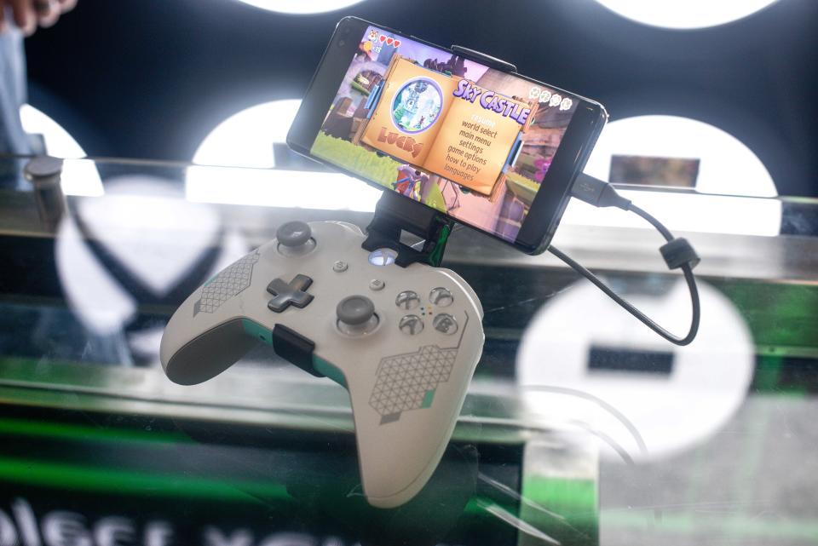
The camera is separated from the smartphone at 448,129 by 0.588 m.
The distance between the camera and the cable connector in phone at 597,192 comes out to 0.572 m.
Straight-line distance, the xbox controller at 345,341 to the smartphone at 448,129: 0.128 m.
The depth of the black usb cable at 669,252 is 0.578 m.
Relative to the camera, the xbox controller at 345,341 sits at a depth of 0.559 m.
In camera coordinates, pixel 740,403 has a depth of 0.619 m.
